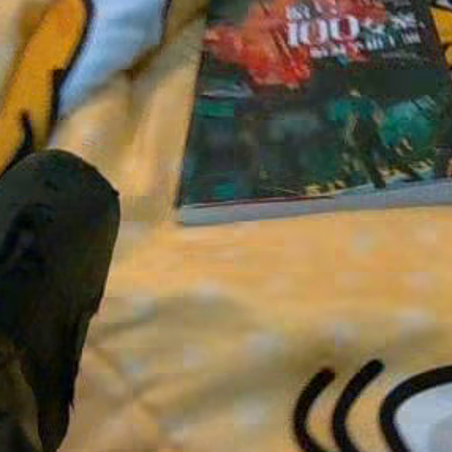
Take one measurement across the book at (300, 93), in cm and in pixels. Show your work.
True size: about 13.5 cm
Endpoints: (195, 102), (450, 81)
Size in the image = sqrt((450 - 195)^2 + (102 - 81)^2) = 256 px
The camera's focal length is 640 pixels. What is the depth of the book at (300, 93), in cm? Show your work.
Distance = focal length * true size / size in the image = 640 * 13.5 / 256 = 33.8 cm
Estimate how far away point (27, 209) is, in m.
0.08
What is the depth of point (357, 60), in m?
0.35
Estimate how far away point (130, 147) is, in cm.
32.4
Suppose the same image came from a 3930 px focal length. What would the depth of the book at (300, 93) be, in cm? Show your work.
Distance = focal length * true size / size in the image = 3930 * 13.5 / 256 = 207.2 cm
